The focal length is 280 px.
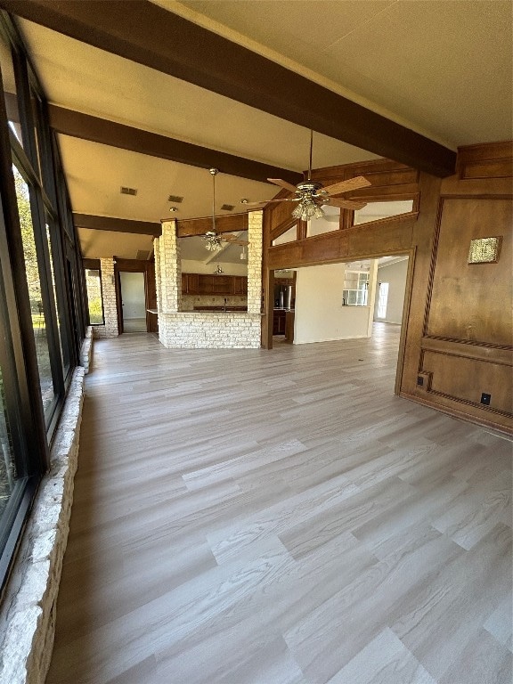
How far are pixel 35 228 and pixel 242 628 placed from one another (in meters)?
3.03

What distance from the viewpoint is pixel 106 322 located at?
9.52 m

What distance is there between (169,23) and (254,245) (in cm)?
516

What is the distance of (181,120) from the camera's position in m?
3.30

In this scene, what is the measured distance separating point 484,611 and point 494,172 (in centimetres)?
363

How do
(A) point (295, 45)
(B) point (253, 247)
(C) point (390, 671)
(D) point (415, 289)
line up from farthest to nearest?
(B) point (253, 247), (D) point (415, 289), (A) point (295, 45), (C) point (390, 671)

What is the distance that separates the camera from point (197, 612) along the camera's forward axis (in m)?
1.25

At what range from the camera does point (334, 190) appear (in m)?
2.89

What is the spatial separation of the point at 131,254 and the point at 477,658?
10.8 meters

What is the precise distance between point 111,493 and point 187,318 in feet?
17.5

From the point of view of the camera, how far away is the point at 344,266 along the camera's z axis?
27.3 feet

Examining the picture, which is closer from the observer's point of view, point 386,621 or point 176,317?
point 386,621

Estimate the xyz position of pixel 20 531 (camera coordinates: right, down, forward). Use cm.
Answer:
(-100, 80, 120)

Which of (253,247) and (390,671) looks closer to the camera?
(390,671)

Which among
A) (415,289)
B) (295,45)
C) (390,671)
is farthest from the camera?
(415,289)

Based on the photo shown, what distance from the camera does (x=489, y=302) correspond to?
9.86 feet

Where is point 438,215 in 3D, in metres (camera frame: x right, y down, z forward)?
(2.15, -1.48, 3.33)

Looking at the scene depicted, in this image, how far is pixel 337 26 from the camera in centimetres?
172

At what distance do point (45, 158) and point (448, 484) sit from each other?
492 centimetres

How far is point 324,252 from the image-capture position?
5.03 m

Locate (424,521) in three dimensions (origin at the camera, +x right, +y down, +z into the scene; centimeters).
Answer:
(106, 114, 179)

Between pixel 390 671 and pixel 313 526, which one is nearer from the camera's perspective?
pixel 390 671

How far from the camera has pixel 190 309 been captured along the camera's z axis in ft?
34.8
